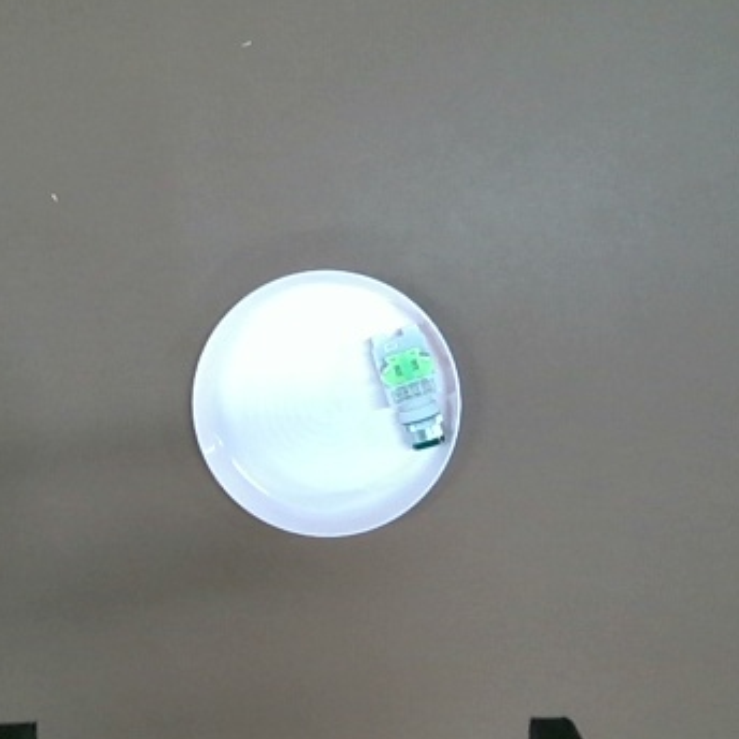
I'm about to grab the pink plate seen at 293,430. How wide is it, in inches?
about 7.3 inches
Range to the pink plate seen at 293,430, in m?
about 0.589 meters
